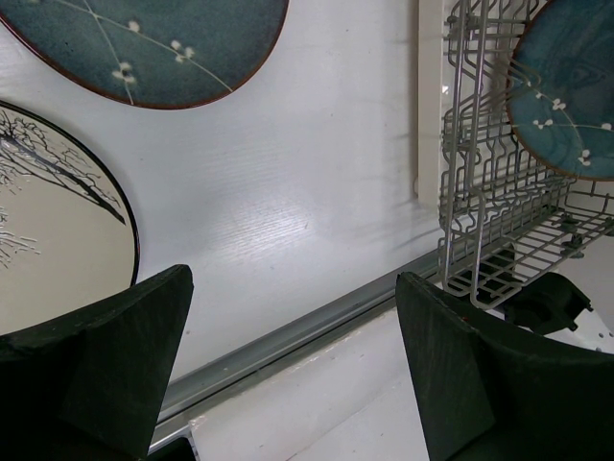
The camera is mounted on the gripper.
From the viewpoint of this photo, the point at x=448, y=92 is 41.0 centimeters away.
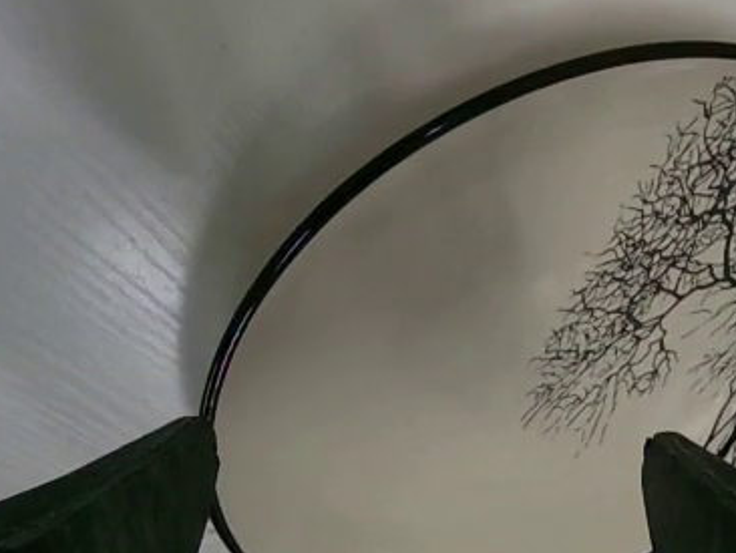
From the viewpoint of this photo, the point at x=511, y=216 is 19.5 centimeters away.
